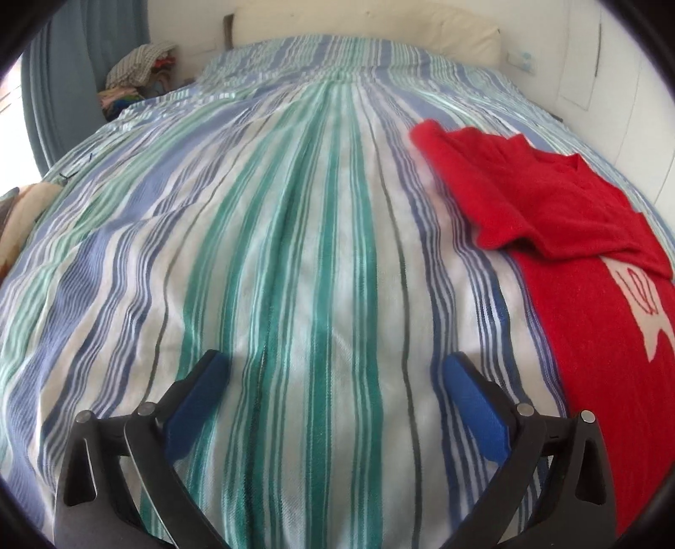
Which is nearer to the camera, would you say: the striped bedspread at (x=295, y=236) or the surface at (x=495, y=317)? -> The surface at (x=495, y=317).
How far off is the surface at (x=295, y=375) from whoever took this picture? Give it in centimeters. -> ~9 centimeters.
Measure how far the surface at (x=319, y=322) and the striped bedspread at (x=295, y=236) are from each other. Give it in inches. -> ~2 inches.
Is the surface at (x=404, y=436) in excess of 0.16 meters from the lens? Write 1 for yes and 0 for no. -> 0
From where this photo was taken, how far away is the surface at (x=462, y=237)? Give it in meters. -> ~0.14 meters.
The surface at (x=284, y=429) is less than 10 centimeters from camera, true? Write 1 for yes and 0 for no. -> 1
